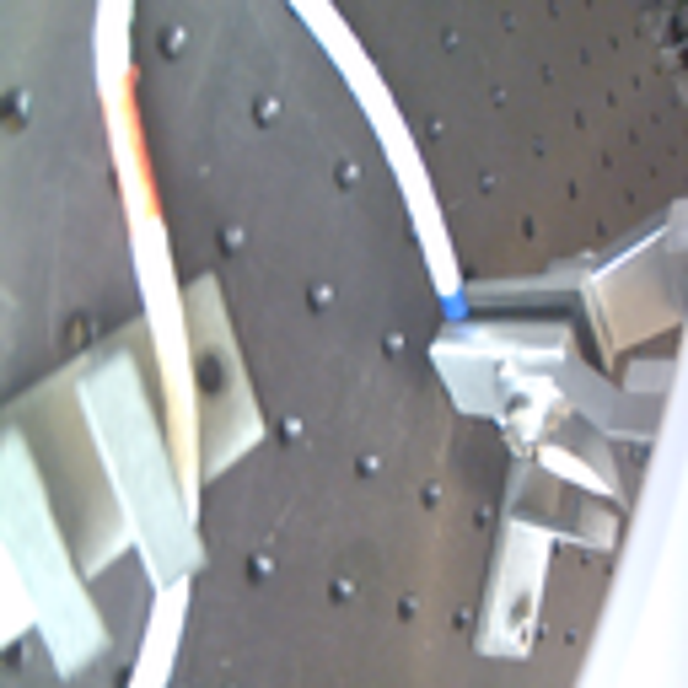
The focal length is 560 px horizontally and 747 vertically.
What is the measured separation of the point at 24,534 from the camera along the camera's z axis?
71 millimetres

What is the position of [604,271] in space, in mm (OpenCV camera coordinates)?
(58, -12, 115)

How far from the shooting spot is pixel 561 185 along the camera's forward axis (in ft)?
0.654

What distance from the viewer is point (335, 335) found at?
13.7 centimetres

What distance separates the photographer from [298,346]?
131 mm

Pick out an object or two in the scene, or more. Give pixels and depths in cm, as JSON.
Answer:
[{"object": "fixture", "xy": [120, 486], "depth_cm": 7.9}]

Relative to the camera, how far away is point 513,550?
176 millimetres

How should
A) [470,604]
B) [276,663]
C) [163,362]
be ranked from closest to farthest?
[163,362], [276,663], [470,604]

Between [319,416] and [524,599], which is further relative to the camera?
[524,599]

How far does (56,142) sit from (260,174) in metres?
0.046

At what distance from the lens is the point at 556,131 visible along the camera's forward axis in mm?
198

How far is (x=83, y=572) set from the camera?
9.8 centimetres

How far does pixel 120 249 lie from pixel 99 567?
47mm

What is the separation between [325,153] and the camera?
5.31 inches

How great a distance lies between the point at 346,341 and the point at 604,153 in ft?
0.508

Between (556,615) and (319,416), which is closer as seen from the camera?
(319,416)

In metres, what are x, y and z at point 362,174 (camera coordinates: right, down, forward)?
(0.006, -0.032, 0.142)

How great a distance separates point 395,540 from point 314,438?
0.035m
